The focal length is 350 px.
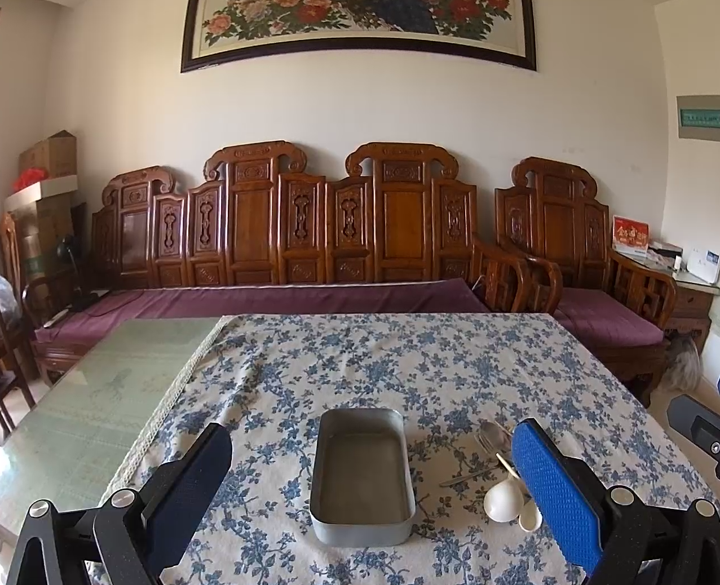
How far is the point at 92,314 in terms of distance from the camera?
1262 millimetres

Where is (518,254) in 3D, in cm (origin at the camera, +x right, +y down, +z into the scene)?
(64.2, -16.5, 130.2)

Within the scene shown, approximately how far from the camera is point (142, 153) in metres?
1.527

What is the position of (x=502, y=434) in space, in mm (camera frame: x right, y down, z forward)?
(232, 229, 498)

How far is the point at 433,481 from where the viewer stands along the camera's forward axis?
0.427 m

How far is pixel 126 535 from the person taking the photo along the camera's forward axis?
0.049 metres

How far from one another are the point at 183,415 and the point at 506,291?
107.5cm

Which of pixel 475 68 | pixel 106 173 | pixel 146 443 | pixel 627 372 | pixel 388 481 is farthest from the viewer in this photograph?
pixel 106 173

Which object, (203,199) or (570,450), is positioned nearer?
(570,450)

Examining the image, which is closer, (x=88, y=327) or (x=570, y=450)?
(x=570, y=450)

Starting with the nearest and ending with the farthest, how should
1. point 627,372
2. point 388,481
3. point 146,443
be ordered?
point 388,481
point 146,443
point 627,372

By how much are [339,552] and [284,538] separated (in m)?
0.071

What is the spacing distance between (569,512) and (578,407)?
2.088ft

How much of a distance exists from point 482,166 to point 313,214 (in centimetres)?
84.6

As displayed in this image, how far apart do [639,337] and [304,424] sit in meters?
1.287

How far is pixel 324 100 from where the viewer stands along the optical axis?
4.839 feet

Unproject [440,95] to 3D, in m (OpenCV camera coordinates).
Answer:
(0.373, -0.962, 1.454)

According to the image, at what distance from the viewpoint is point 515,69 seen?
1.376 metres

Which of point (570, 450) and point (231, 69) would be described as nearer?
point (570, 450)

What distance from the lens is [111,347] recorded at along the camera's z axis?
2.570 feet

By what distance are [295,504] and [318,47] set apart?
1.772 meters

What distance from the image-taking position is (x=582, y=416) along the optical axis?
20.75 inches

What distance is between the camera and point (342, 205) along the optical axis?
1.567 metres
